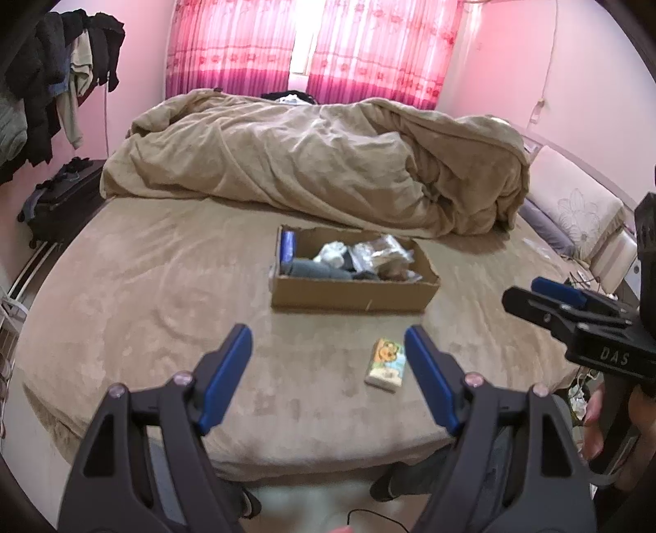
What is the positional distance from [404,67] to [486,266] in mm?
2717

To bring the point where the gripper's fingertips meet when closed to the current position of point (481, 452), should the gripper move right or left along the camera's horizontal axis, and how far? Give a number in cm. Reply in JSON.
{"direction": "right", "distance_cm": 4.4}

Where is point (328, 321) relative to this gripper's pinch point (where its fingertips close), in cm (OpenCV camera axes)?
(0.4, 4.7, 23.1)

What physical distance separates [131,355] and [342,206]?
19.52 inches

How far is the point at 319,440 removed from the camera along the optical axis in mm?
244

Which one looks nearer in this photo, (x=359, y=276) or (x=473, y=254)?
(x=359, y=276)

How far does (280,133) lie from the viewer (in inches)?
21.27

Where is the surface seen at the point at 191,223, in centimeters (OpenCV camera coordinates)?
(-28.4, -8.8, 47.3)

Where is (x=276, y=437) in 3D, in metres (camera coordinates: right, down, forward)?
(-0.056, 0.198, 0.236)

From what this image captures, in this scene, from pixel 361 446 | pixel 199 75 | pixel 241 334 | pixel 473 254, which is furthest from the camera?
pixel 199 75

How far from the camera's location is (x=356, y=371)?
0.313m

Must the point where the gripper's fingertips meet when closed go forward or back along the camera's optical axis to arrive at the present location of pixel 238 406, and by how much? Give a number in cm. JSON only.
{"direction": "forward", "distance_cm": 11.7}

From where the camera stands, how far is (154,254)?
15.05 inches

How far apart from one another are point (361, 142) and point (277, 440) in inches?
23.45

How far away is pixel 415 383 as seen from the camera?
1.026ft

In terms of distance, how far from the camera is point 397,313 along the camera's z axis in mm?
399

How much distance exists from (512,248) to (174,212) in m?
1.059

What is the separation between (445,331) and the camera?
0.391m

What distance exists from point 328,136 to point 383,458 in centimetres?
66.6

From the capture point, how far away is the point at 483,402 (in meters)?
0.063

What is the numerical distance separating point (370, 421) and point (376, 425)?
11 mm

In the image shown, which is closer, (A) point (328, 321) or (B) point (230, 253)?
(A) point (328, 321)

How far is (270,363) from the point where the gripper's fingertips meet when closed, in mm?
201

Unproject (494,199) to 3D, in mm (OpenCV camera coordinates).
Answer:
(449, -174, 548)

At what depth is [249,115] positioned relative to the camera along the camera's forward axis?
0.587m

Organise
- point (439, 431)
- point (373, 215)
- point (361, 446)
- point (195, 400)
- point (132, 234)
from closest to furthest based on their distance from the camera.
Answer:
1. point (195, 400)
2. point (361, 446)
3. point (439, 431)
4. point (132, 234)
5. point (373, 215)
